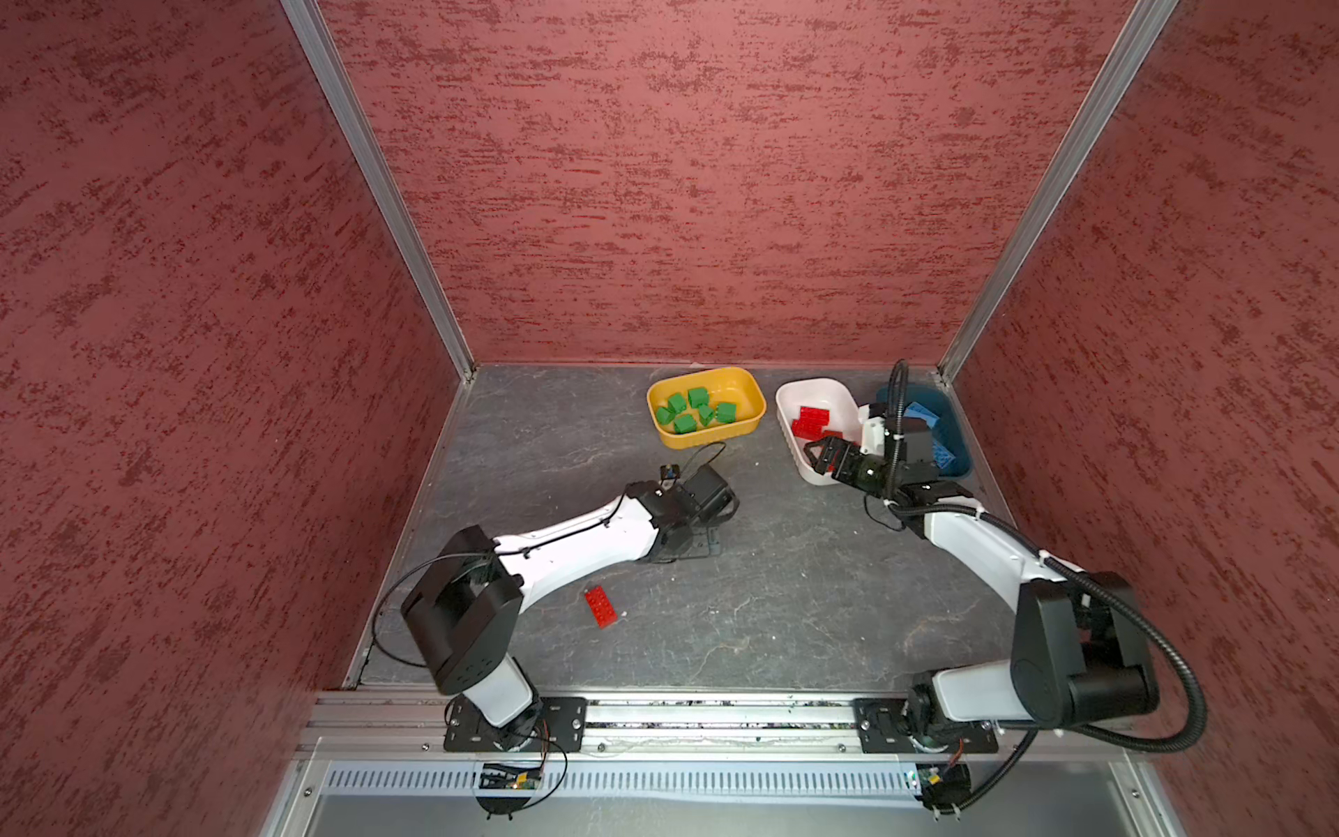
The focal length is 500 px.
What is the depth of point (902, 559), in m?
0.935
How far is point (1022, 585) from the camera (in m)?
0.462
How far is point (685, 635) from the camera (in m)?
0.849
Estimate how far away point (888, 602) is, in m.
0.884
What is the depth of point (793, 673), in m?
0.813
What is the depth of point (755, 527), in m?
0.974
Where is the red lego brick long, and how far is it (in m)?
(604, 612), 0.853 m
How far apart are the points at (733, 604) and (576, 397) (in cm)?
58.9
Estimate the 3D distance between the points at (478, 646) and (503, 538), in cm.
9.5
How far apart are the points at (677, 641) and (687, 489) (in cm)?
32.7
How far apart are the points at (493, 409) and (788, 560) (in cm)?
72.9
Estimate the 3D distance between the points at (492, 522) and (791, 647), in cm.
59.9
